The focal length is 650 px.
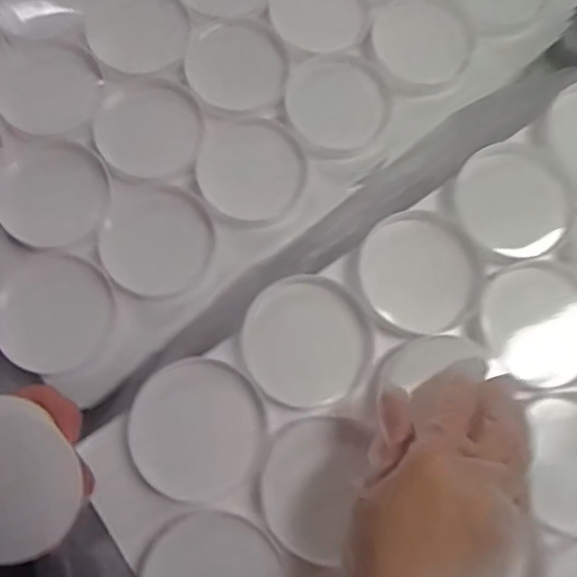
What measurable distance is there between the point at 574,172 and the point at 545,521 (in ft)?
0.712

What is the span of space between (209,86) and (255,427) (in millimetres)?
248

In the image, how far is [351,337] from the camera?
15.83 inches

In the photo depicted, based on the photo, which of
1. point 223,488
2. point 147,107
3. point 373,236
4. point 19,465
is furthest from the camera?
point 147,107

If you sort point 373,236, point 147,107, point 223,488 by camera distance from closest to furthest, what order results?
point 223,488 → point 373,236 → point 147,107

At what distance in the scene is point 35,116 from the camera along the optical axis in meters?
0.446

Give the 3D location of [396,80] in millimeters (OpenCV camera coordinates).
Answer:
(81, -157, 482)

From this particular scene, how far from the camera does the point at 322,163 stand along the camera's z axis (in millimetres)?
471

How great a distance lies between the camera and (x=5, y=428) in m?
0.323

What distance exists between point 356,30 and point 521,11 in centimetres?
12.6

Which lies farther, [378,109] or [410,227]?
[378,109]

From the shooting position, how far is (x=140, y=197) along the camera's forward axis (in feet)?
1.465

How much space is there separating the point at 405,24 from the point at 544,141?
149 mm

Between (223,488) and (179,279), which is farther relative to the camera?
(179,279)

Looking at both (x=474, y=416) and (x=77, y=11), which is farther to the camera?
(x=77, y=11)

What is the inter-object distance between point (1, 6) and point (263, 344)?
1.064 ft

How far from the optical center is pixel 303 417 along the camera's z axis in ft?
1.272

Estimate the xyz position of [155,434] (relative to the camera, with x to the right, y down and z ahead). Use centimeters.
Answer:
(-7.6, 8.4, 37.9)

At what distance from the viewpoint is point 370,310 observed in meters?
0.406

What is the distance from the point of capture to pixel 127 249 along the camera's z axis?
448 mm

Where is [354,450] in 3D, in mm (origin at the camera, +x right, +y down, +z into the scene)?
(38, 93, 384)

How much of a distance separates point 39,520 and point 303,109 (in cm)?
31.6

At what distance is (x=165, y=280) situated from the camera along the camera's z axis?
44.4cm
